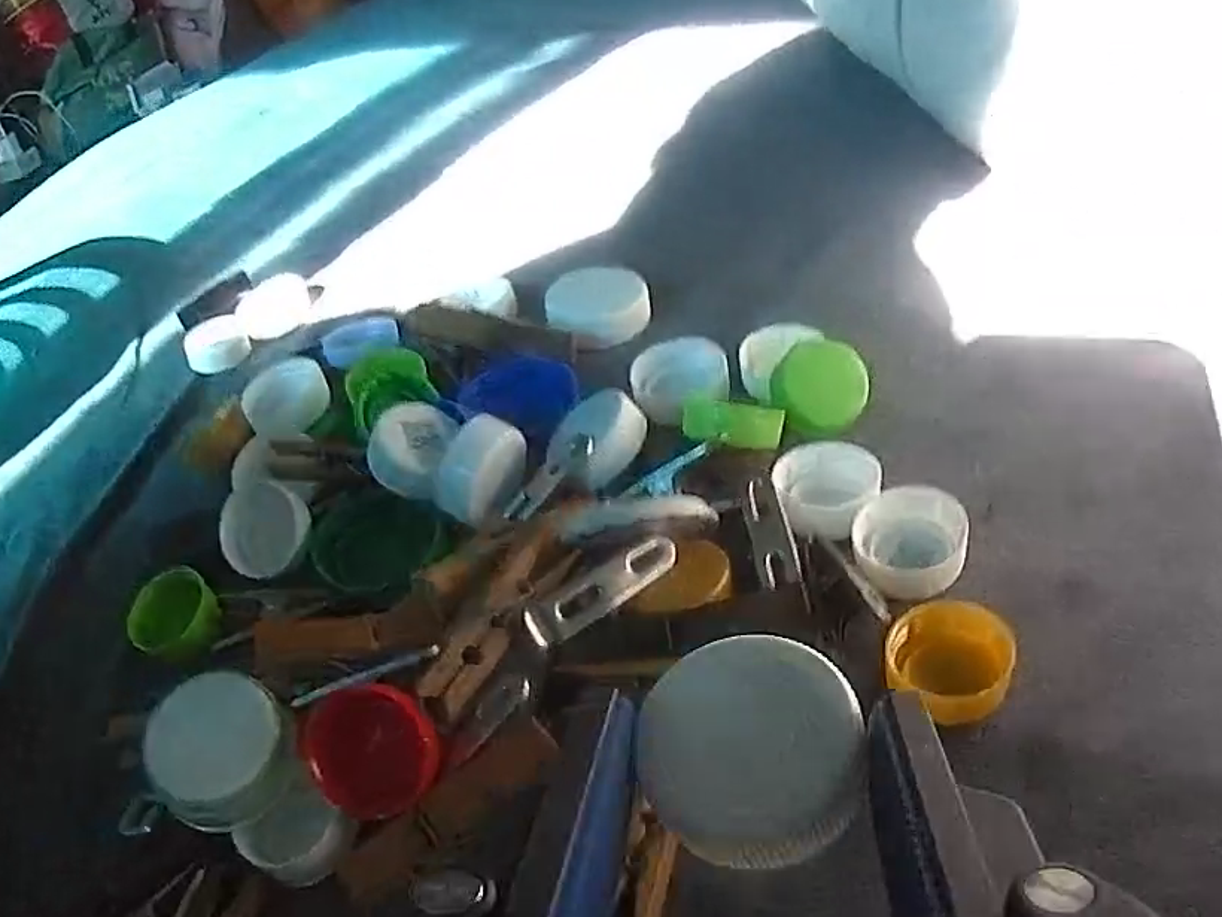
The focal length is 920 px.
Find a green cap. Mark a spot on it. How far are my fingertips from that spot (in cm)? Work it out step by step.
Where the fingertips would meet: at (755, 735), depth ~ 12.9 cm
Green cap: at (823, 377), depth ~ 27.9 cm
Ahead = object depth - fingertip depth = 27.9 - 12.9 = 15.0 cm
Right of the fingertips ~ 2.2 cm
Down from the fingertips ~ -6.9 cm
Distance = sqrt(ahead**2 + right**2 + down**2) = sqrt(15.0**2 + 2.2**2 + (-6.9)**2) = 16.7 cm
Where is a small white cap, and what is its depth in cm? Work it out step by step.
Location: (599, 303)
Edges: (544, 307), (650, 307)
Size in pixels = 650 - 544 = 106 px
Actual size ~ 4.0 cm
Depth = focal length * actual size / size in pixels = 920 * 4.0 / 106 = 34.7 cm
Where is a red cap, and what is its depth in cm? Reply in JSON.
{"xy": [367, 740], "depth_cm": 18.6}
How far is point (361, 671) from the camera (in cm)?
20.5
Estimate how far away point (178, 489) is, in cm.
29.0
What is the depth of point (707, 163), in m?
0.448
